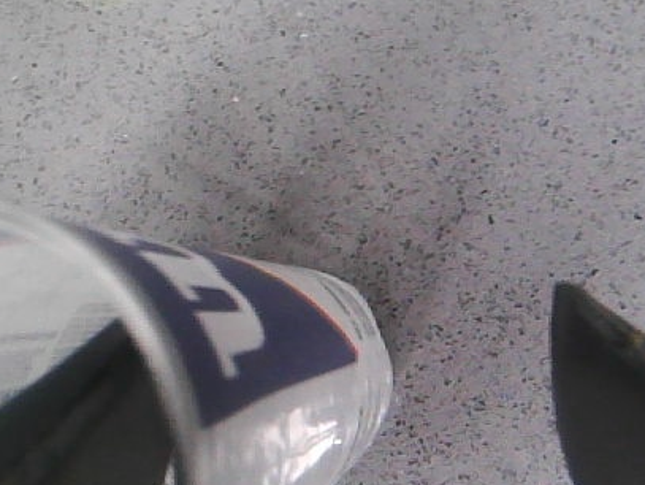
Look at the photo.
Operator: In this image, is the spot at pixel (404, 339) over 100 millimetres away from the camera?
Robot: yes
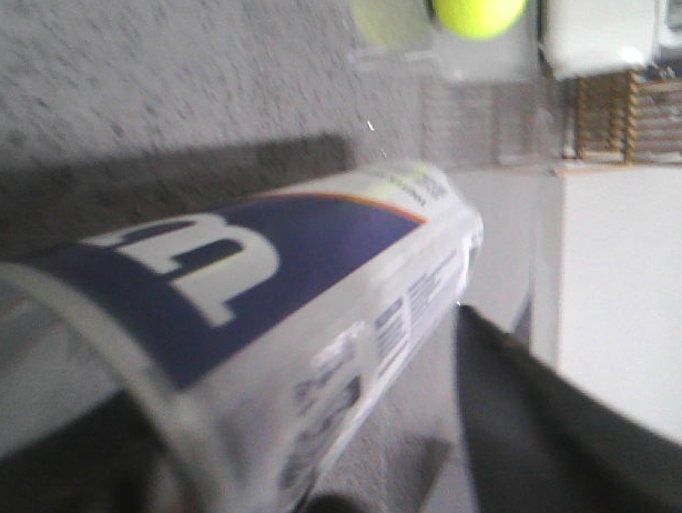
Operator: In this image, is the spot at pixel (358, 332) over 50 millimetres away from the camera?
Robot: yes
